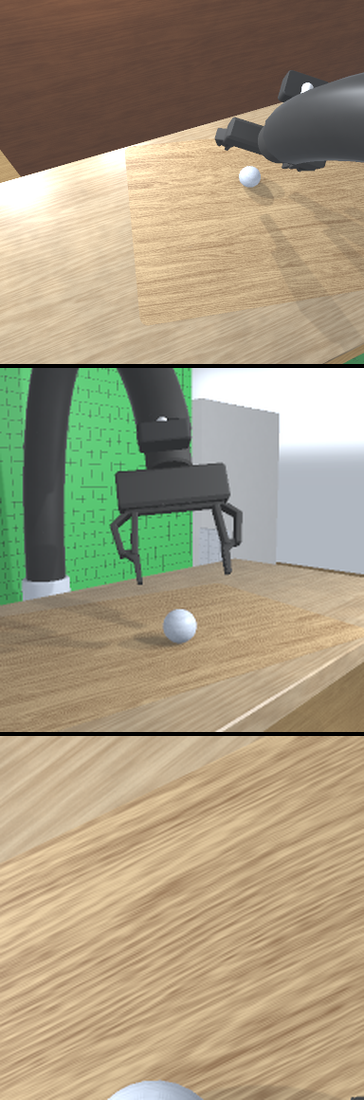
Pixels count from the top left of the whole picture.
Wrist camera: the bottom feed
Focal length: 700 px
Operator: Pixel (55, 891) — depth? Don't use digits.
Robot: twenty-five centimetres
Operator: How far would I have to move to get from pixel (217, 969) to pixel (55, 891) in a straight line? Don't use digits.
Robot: seven centimetres
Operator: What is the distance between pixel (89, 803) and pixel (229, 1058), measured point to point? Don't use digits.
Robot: eleven centimetres
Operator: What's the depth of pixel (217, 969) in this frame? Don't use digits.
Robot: twenty-five centimetres
